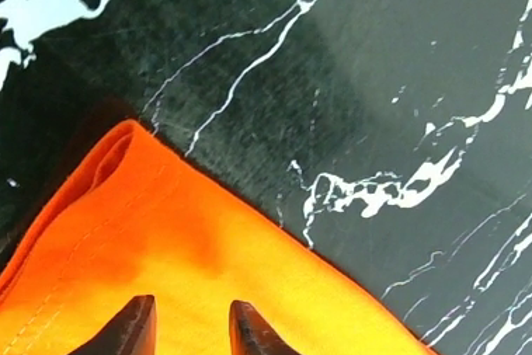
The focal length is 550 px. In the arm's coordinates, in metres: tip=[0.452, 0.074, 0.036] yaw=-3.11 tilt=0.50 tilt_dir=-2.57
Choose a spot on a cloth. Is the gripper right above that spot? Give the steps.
Cloth: at (138, 222)
Where the gripper would land: (164, 268)
Gap right in the picture: about -0.007 m
Gap up in the picture: about 0.017 m
Picture right, in the arm's axes = (cos(yaw), sin(yaw)) = (cos(-3.11), sin(-3.11)) = (-1.000, -0.032)
Picture up, in the arm's axes = (-sin(yaw), cos(yaw)) = (0.032, -1.000)
Move = gap right * picture right + gap up * picture up = -0.007 * (-1.000, -0.032) + 0.017 * (0.032, -1.000) = (0.008, -0.017) m
Target = tip + move = (0.452, 0.074) + (0.008, -0.017) = (0.460, 0.057) m
Length of the move = sqrt(0.008^2 + (-0.017)^2) = 0.019 m
Lined up (within 0.02 m)? 0.019 < 0.02, so yes
